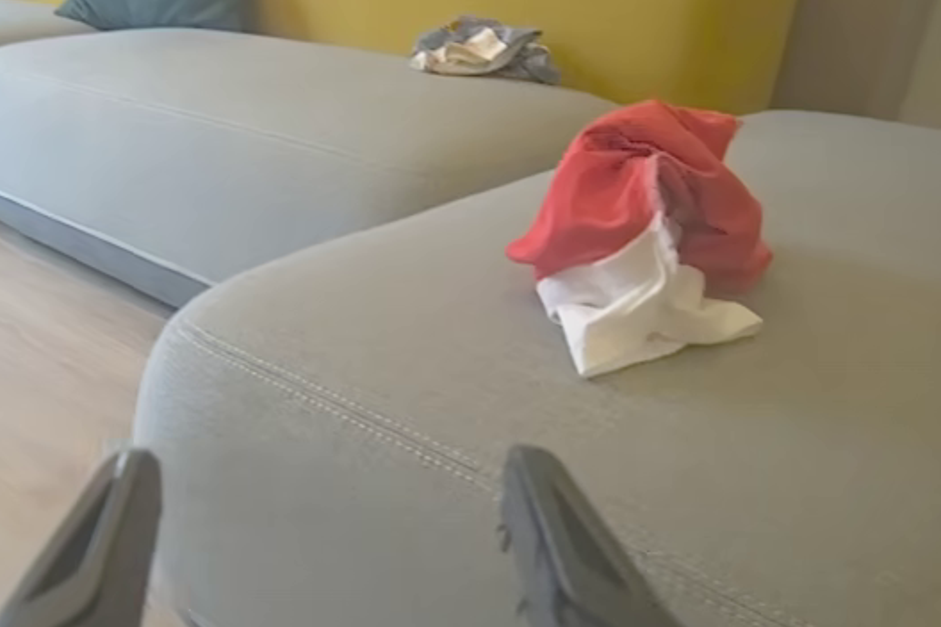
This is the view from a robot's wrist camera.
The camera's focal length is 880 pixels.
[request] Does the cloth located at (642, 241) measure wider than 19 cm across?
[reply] No
